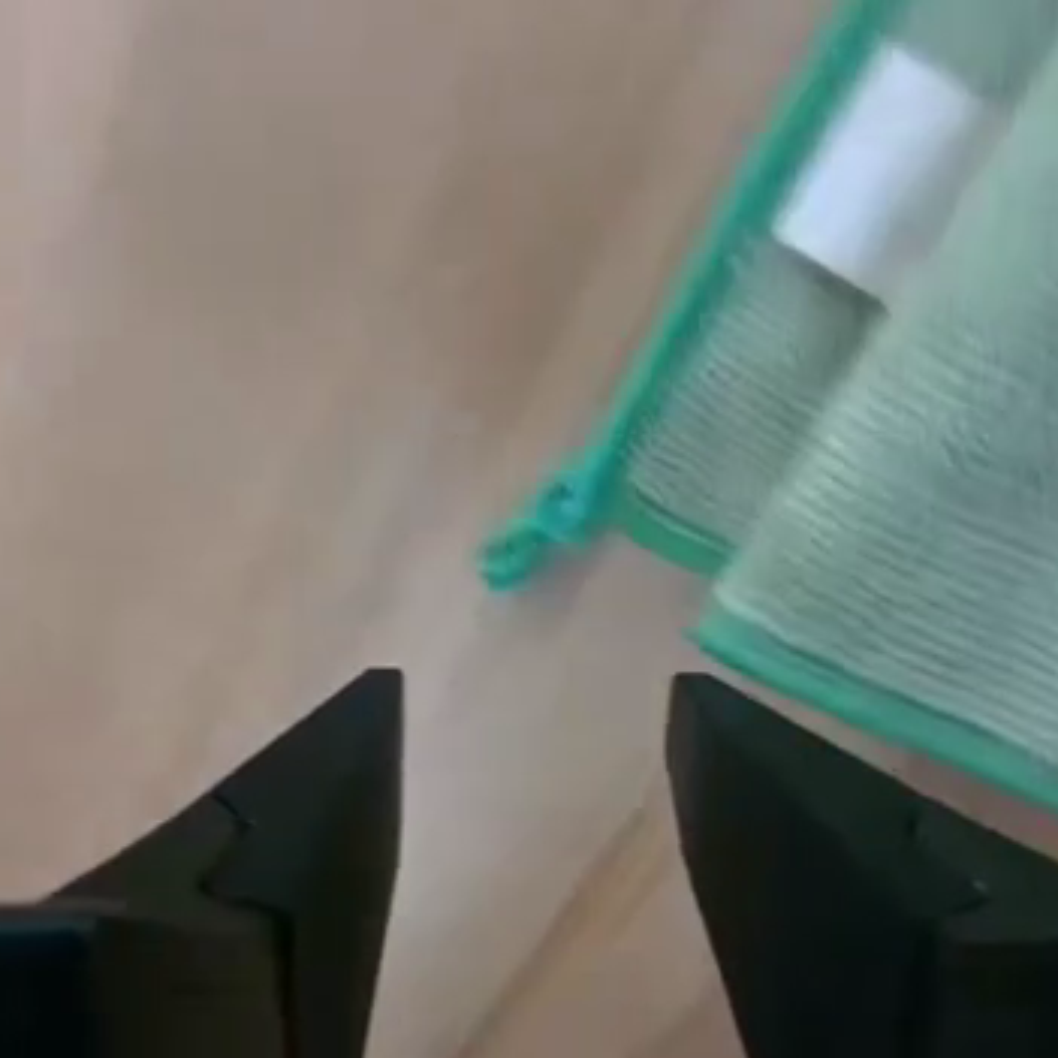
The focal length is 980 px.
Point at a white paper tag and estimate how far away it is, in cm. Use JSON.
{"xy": [911, 137], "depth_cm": 12.0}
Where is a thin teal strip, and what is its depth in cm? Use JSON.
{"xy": [568, 513], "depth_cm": 14.5}
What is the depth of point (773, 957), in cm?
7.7
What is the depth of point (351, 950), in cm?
7.7
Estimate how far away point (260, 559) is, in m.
0.16
